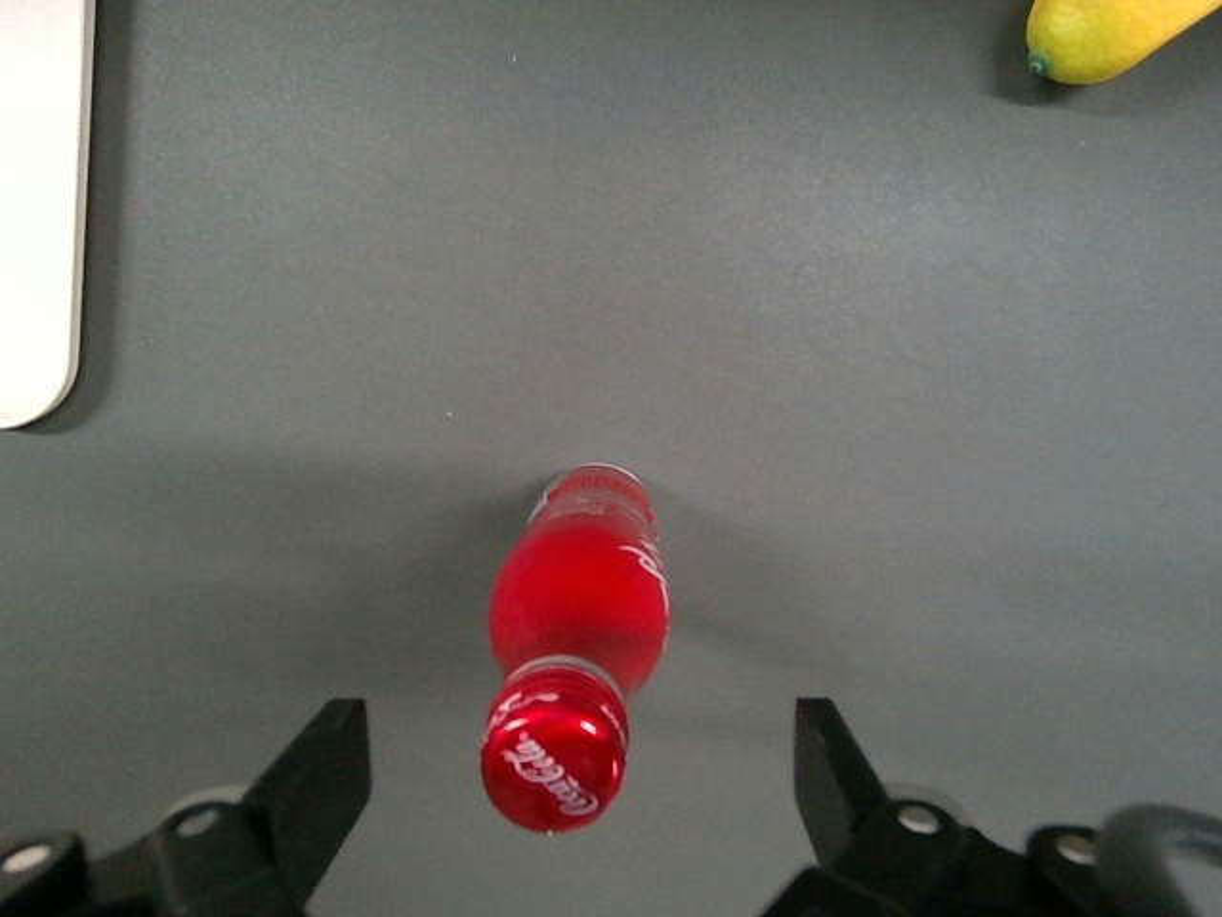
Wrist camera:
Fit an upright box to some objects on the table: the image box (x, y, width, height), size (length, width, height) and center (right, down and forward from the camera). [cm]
1. red Coca-Cola bottle: [481, 464, 187, 367], [4.5, 3.9, 18.7], [-0.7, 3.3, 22.4] cm

